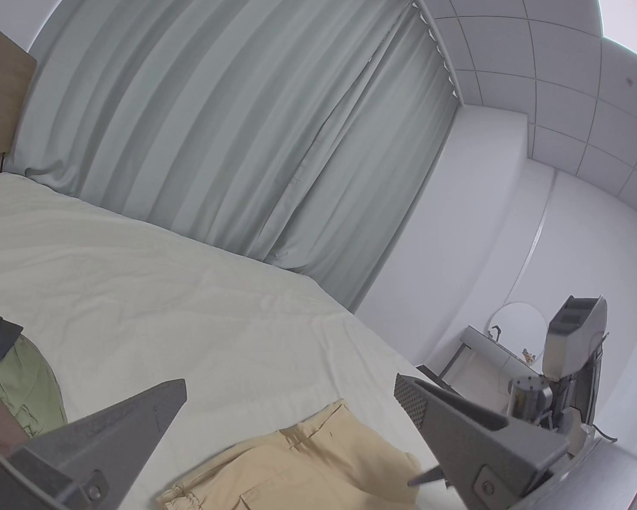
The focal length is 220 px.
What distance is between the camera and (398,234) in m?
2.268

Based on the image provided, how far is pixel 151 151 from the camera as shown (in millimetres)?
774

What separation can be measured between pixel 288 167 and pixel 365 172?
0.653m

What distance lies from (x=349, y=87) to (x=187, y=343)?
162.1 centimetres

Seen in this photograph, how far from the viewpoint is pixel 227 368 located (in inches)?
15.53

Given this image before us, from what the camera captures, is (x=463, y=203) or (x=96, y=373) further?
(x=463, y=203)

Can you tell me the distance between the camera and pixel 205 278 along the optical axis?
2.375 feet

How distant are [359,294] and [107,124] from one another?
7.658 feet

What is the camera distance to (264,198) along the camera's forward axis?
4.258 ft

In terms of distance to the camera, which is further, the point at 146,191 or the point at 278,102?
the point at 278,102

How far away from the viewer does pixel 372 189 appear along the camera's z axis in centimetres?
177.6

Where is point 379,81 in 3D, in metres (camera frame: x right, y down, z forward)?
(0.465, -1.225, 1.370)

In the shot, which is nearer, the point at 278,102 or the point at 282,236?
the point at 278,102

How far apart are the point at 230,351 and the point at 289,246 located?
3.625 feet

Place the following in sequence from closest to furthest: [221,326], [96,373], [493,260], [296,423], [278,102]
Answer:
[96,373] < [296,423] < [221,326] < [278,102] < [493,260]

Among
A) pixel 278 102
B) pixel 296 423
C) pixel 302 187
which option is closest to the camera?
pixel 296 423

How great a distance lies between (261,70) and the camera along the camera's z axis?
0.920 metres

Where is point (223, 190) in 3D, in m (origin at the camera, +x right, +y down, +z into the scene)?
(-0.490, -0.346, 1.086)

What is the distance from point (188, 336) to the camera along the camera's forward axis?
41.1cm

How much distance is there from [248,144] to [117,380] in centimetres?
113.5

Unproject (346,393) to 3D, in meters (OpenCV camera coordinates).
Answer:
(0.083, 0.363, 0.531)

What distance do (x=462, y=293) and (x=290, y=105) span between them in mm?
2130

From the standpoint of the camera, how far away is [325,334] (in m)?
0.863
